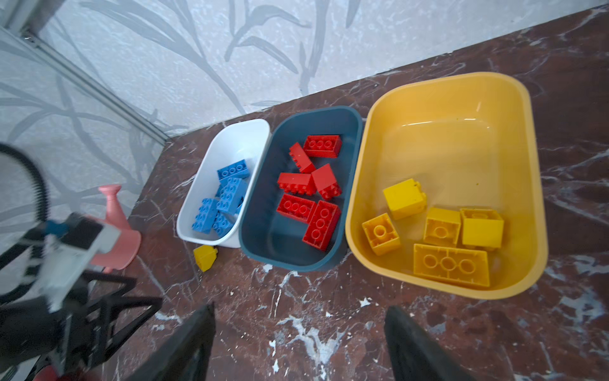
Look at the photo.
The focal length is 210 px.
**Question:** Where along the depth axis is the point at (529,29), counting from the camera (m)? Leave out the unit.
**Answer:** 0.325

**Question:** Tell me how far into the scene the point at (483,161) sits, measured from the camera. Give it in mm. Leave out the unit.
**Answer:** 273

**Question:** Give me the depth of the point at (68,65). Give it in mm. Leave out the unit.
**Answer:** 590

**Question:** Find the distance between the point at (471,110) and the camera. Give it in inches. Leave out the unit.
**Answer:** 11.5

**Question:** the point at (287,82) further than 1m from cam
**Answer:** No

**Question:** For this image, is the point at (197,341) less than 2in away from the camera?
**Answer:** No

